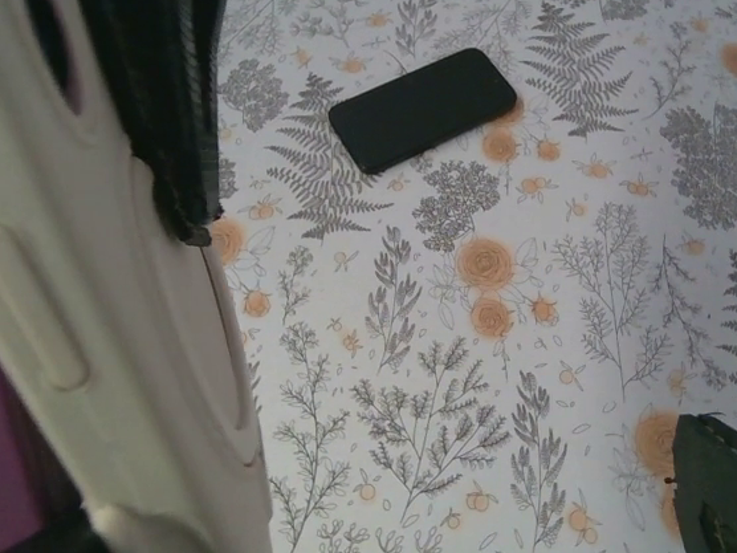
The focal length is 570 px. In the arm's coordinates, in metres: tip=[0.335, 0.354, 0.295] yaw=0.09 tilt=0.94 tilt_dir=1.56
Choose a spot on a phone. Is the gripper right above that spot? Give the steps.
Phone: at (455, 94)
Spot straight below the gripper: (400, 526)
Error right in the picture ≈ 0.029 m
Error up in the picture ≈ 0.323 m
Picture right, in the arm's axes = (cos(yaw), sin(yaw)) = (cos(0.09), sin(0.09)) = (0.996, 0.090)
Picture up, in the arm's axes = (-sin(yaw), cos(yaw)) = (-0.090, 0.996)
Move = error right × picture right + error up × picture up = 0.029 × (0.996, 0.090) + 0.323 × (-0.090, 0.996) = (0.000, 0.324) m
Goal = tip + move = (0.335, 0.354) + (0.000, 0.324) = (0.335, 0.678) m
Length of the move = √(0.000² + 0.324²) = 0.324 m
Lined up (within 0.02 m)? 0.324 ≥ 0.02, so no
